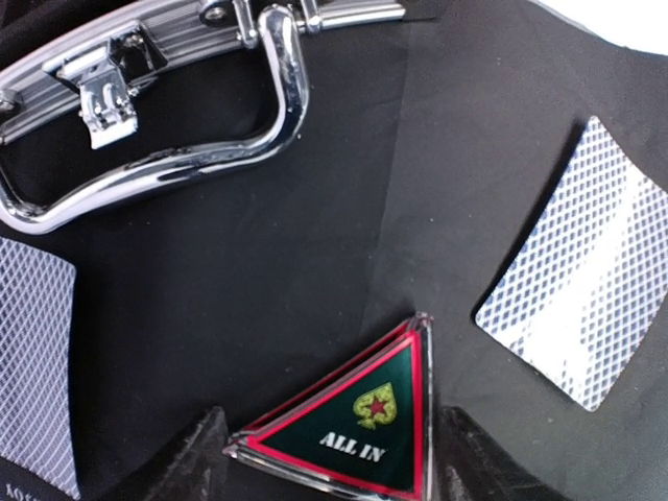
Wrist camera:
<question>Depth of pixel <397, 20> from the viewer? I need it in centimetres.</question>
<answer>9.6 centimetres</answer>
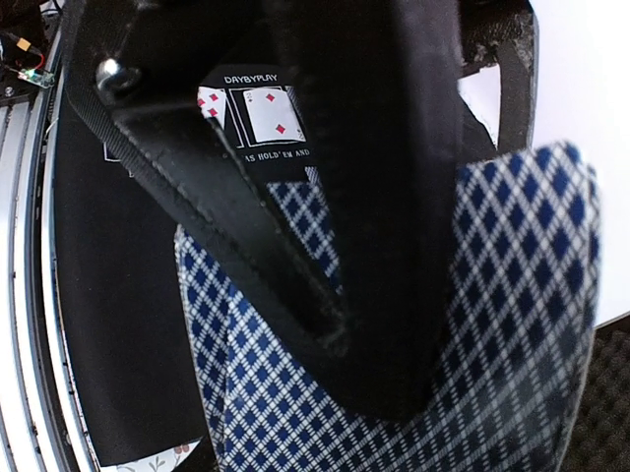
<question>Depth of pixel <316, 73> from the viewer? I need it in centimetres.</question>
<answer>2.8 centimetres</answer>
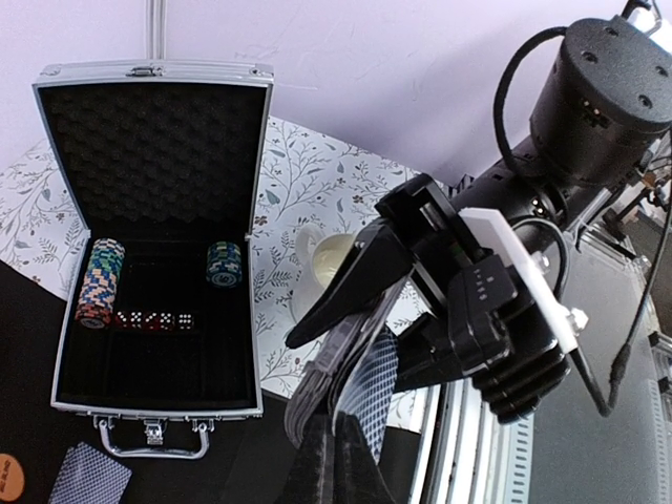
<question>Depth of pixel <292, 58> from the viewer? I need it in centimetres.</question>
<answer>62.5 centimetres</answer>
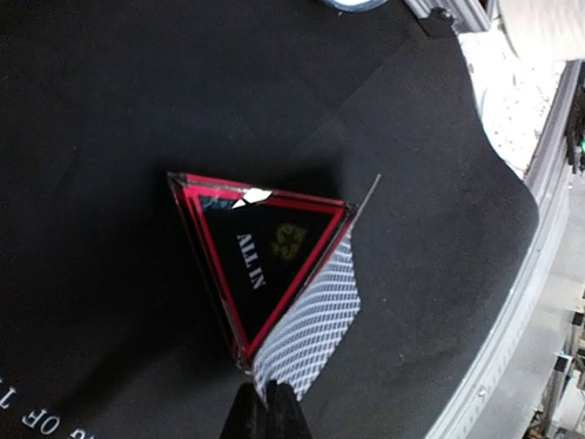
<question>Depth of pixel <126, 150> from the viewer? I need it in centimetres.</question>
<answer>9.2 centimetres</answer>
